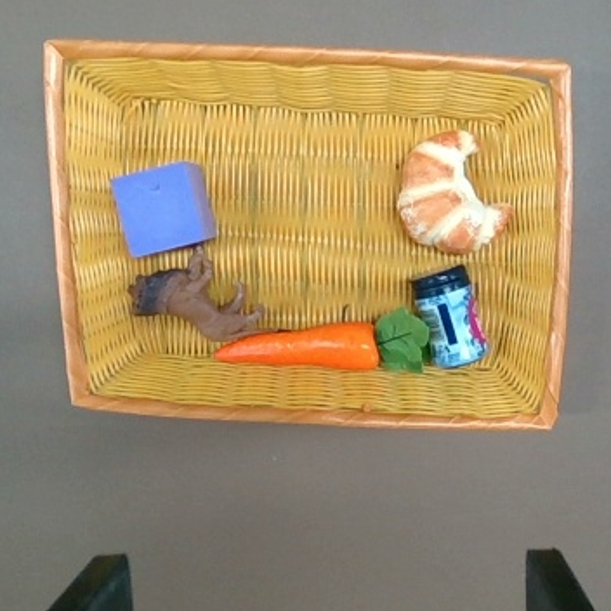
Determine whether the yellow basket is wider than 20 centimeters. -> yes
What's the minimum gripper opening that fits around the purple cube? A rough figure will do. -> 7 centimeters
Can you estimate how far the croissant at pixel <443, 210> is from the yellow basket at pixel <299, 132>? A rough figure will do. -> 14 centimeters
